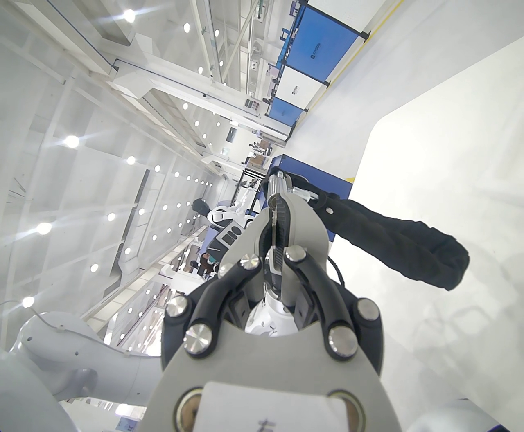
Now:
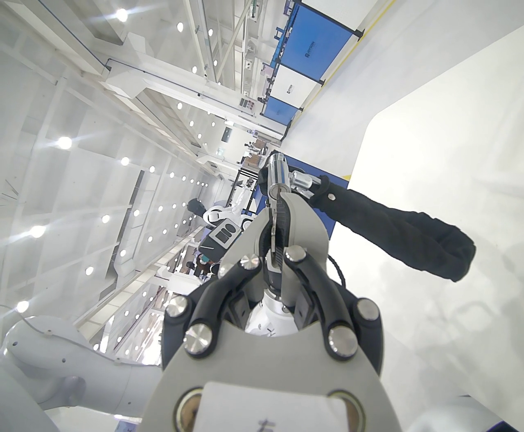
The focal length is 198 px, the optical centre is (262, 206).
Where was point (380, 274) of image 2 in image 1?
[381, 277]
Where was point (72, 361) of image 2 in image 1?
[84, 354]
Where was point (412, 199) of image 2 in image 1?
[413, 206]
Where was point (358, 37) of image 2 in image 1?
[364, 39]
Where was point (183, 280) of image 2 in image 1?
[186, 279]
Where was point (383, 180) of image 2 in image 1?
[386, 185]
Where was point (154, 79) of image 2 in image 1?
[161, 80]
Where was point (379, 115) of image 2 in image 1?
[383, 120]
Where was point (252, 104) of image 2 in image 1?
[257, 105]
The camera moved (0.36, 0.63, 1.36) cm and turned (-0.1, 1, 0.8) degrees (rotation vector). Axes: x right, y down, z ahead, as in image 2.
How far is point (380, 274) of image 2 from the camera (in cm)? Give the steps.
Same point in image 1: (381, 277)
Lens distortion: small
Corrected for the turn = (381, 277) rotated by (0.1, -1, -0.8) degrees = (377, 274)
Parallax in x = 377 - 380 = -3 px, too small to triangulate
Depth by eye ≈ 41.6 cm
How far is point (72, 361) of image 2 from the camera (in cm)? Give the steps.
Same point in image 1: (84, 354)
Lens distortion: too large to triangulate
Depth by eye ≈ 27.5 cm
